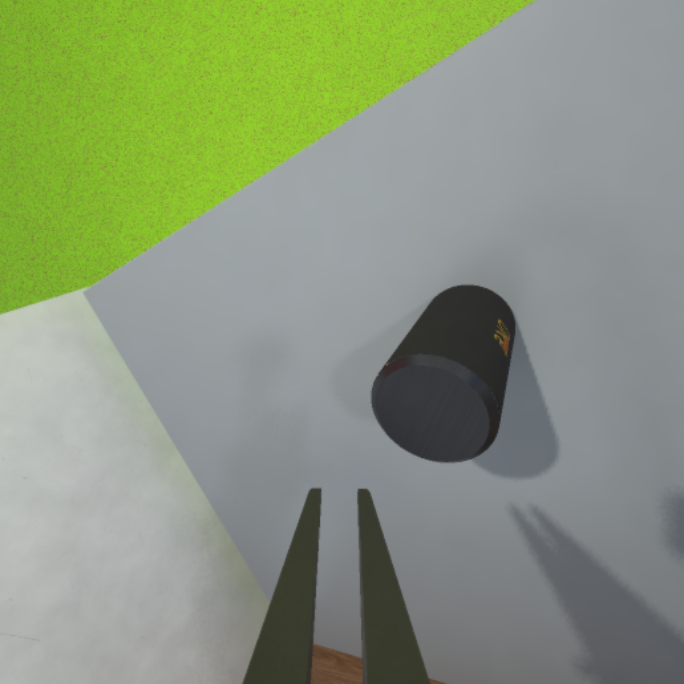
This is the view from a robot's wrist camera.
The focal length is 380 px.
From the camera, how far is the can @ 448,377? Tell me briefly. The camera is separated from the can @ 448,377 by 0.182 metres.
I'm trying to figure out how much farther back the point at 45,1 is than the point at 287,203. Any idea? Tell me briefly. Relative to the point at 287,203, the point at 45,1 is further back by 1.114 metres.
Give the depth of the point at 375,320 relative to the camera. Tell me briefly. The point at 375,320 lies at roughly 0.327 metres from the camera.
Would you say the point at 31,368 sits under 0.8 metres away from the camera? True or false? True.
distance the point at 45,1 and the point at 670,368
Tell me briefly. Taking depth into account, the point at 45,1 and the point at 670,368 are 2.223 metres apart.
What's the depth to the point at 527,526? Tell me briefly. The camera sees the point at 527,526 at a depth of 0.349 metres.
